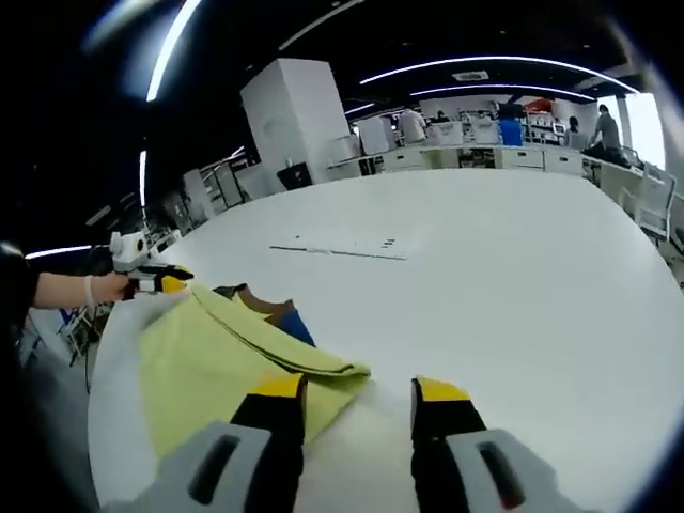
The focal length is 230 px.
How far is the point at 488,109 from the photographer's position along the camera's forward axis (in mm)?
4393

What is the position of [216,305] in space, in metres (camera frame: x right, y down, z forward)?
(-0.193, 0.047, 0.270)

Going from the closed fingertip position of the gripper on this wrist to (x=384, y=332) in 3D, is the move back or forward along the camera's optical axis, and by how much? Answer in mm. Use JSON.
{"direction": "forward", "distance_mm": 55}

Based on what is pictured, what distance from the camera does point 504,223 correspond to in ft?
0.933

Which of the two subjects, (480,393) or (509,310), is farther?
(509,310)

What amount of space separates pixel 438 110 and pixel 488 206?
721.9 centimetres

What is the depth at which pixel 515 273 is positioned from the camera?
0.634 ft

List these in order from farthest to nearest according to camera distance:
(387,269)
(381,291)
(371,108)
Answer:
(371,108), (387,269), (381,291)

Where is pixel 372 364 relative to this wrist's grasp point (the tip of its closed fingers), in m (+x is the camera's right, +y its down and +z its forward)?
(0.002, 0.014, 0.030)

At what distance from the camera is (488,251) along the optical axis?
0.237 metres

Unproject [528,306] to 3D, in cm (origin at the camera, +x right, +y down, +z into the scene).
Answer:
(15.3, 3.0, 15.4)

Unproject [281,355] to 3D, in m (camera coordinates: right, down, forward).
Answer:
(-0.062, 0.071, 0.176)

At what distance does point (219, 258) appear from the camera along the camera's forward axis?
50.3 cm

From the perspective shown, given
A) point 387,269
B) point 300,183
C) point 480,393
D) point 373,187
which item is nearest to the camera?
point 480,393

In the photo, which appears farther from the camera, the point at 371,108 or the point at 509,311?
the point at 371,108

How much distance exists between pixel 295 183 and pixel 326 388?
2.709m

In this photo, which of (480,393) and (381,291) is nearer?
(480,393)

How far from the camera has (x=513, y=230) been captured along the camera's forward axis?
26.3 centimetres

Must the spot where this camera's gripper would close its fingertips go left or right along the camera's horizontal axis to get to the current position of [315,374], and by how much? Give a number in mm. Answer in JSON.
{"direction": "left", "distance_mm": 40}

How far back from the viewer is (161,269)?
30.5 cm

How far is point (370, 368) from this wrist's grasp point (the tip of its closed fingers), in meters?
0.032

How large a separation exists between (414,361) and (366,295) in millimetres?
97

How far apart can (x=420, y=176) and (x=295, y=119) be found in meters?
2.409

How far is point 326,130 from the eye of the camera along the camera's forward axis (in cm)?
261.8

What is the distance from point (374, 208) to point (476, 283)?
32.5 centimetres

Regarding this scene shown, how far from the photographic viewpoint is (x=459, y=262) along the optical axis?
0.778 feet

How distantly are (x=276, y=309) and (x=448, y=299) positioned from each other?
0.598 ft
